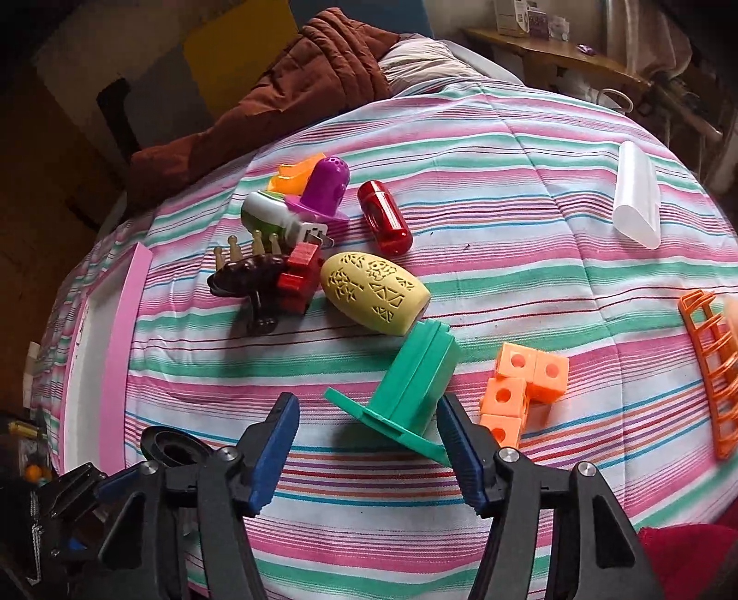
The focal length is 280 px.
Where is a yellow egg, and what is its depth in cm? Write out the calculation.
Location: (375, 292)
Opposite edges: (354, 320), (388, 261)
Size in the image = √((388 - 354)² + (320 - 261)²) = 68 px
Physical size ≈ 4.2 cm
Distance = focal length × physical size / size in the image = 280 × 4.2 / 68 = 17.3 cm
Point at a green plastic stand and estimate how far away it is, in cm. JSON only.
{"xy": [401, 407], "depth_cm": 12.3}
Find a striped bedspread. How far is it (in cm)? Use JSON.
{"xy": [501, 176], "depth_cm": 21.0}
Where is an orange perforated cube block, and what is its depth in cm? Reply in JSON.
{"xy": [549, 384], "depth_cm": 11.7}
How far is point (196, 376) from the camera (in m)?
0.20
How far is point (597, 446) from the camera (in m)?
0.11
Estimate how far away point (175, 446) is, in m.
0.13
